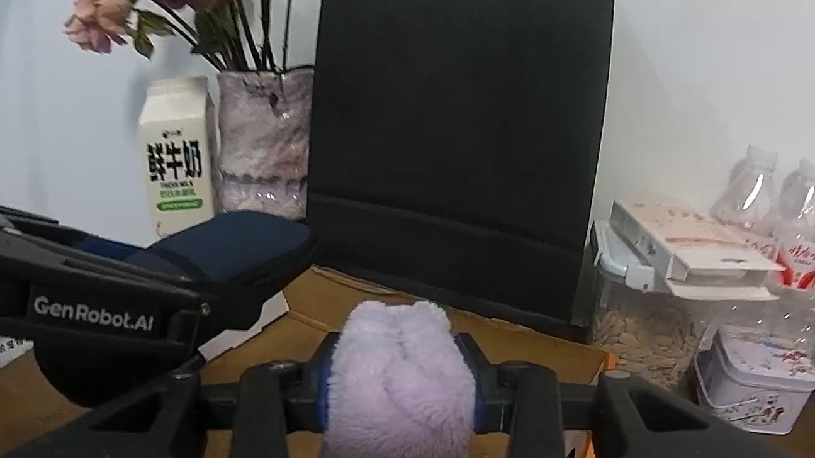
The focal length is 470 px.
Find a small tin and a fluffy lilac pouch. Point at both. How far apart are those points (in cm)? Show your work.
Small tin: at (757, 377), depth ≈ 28.1 cm
Fluffy lilac pouch: at (398, 377), depth ≈ 9.7 cm
Difference in the image plane ≈ 29.8 cm
Depth difference = 28.1 - 9.7 = 18.4 cm
Total distance = sqrt(difference in the image plane^2 + depth difference^2) = sqrt(29.8^2 + 18.4^2) = 35.0 cm
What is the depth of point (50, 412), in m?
0.285
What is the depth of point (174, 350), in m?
0.117
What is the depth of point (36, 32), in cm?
73.2
